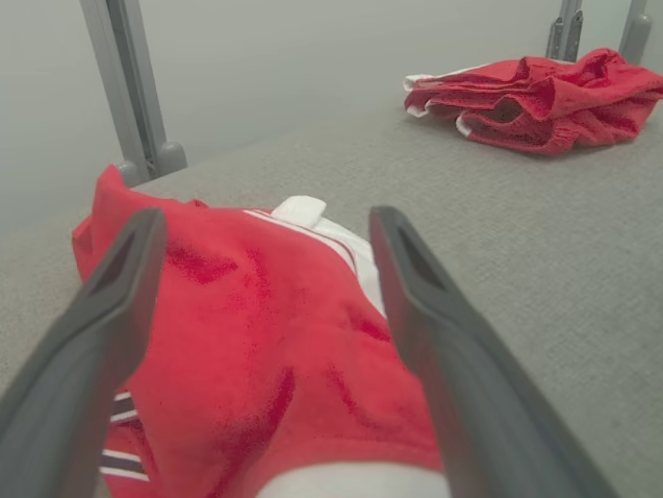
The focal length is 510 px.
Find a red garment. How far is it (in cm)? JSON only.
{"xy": [537, 95], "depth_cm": 36.2}
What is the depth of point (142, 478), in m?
0.19
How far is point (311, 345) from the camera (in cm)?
14.6
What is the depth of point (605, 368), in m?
0.23
